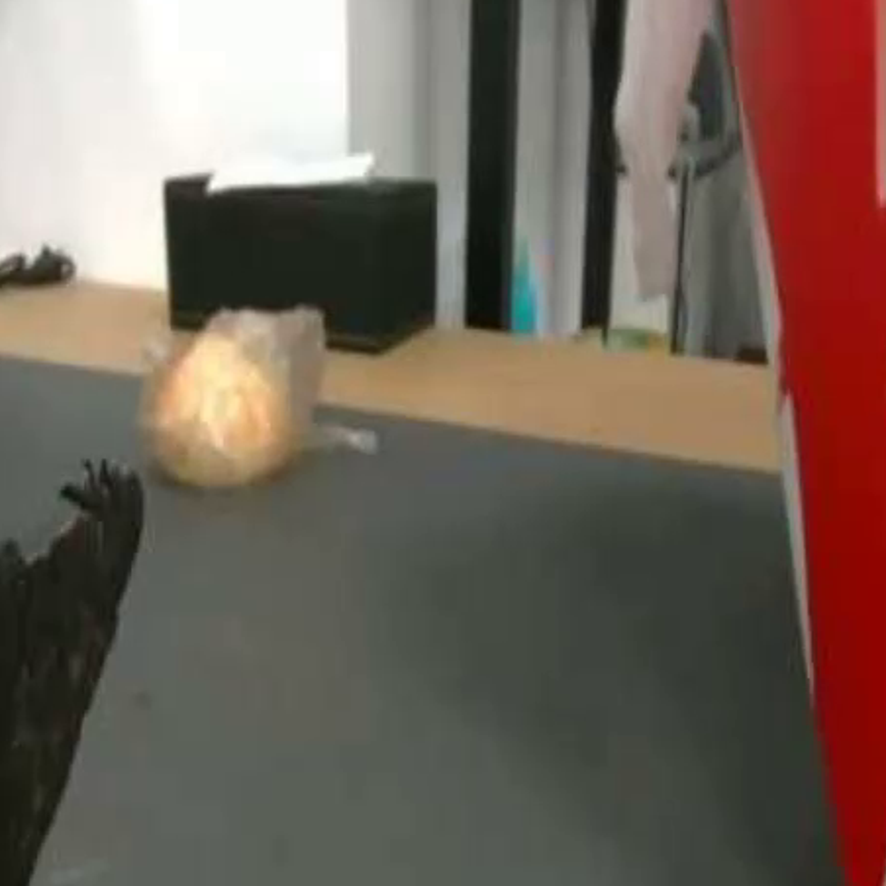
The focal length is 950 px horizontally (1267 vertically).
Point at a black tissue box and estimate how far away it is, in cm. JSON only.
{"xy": [345, 247], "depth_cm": 74.5}
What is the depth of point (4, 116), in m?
0.979
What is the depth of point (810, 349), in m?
0.229
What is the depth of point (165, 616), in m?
0.409
